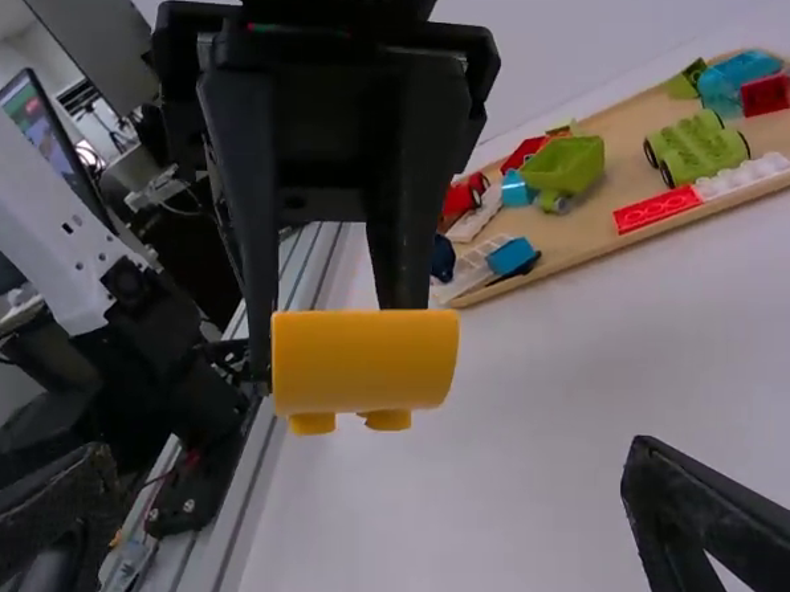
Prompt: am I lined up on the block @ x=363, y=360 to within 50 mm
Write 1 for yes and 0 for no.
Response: 1

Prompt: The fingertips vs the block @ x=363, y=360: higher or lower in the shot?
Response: lower

